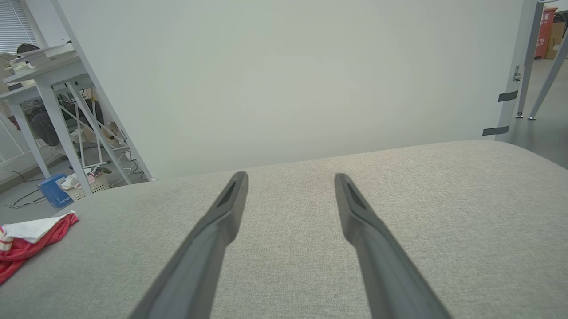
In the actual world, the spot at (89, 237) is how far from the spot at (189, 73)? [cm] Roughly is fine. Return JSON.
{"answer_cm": 48}
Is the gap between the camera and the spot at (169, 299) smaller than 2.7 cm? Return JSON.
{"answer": false}
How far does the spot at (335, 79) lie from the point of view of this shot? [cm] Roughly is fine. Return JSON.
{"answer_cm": 58}
